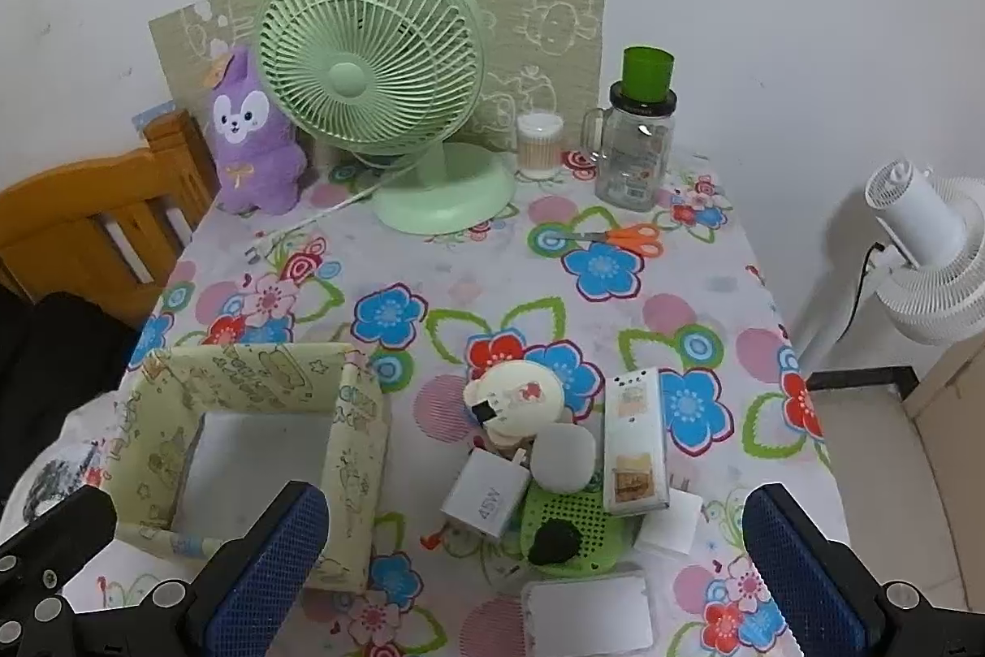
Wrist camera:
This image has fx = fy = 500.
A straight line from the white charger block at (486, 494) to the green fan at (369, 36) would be 0.353 m long.
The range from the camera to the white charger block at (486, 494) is 0.339 m.
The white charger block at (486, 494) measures 0.047 m across.
